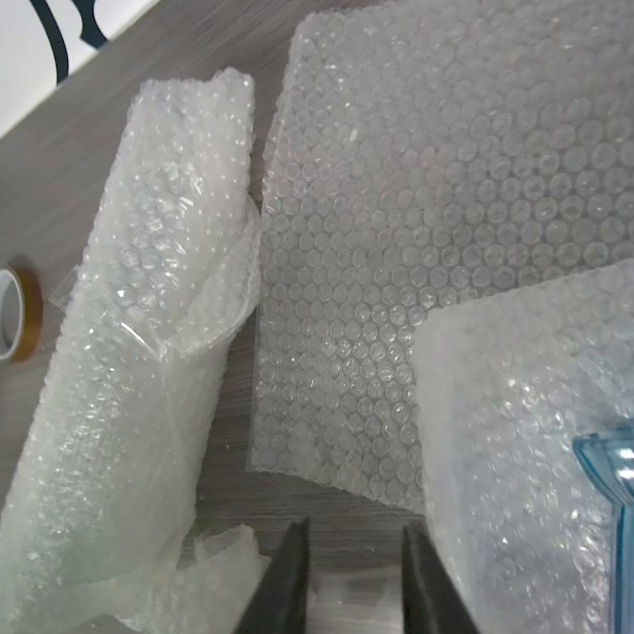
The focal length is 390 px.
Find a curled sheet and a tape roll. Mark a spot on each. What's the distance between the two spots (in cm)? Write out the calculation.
Curled sheet: at (99, 509), depth ≈ 20.2 cm
Tape roll: at (13, 296), depth ≈ 40.1 cm
Offset in the image plane ≈ 24.6 cm
Depth offset = 40.1 - 20.2 = 19.9 cm
Straight-line distance = sqrt(offset in the image plane^2 + depth offset^2) = sqrt(24.6^2 + 19.9^2) = 31.6 cm
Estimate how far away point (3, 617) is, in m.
0.21
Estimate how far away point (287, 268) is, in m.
0.24
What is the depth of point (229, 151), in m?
0.20
